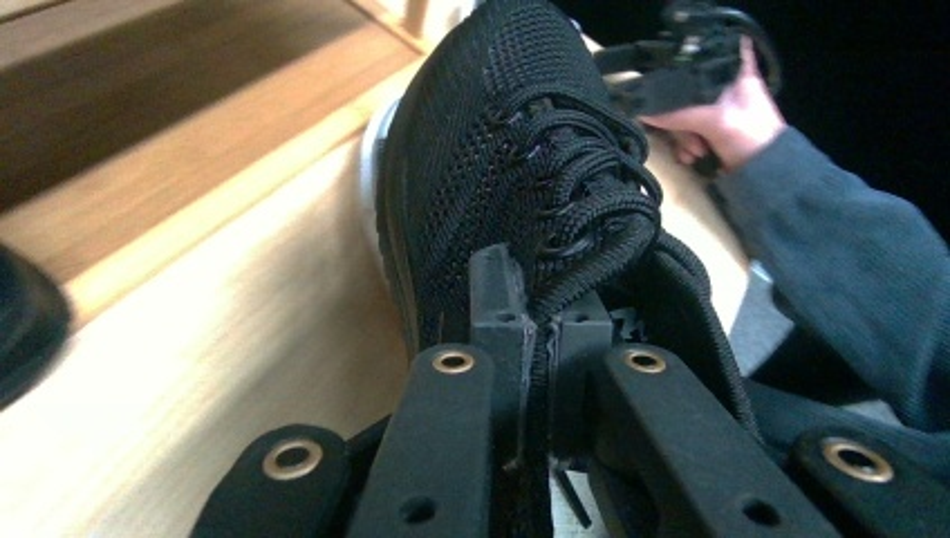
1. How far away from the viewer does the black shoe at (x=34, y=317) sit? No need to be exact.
approx. 0.21 m
